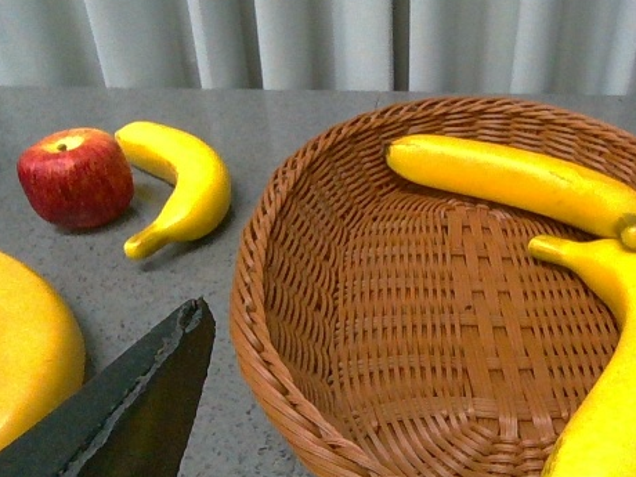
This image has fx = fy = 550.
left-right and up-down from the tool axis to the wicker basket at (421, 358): 15 millimetres right, 142 millimetres down
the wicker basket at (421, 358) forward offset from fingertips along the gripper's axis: 118 millimetres
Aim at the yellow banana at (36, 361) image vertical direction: down
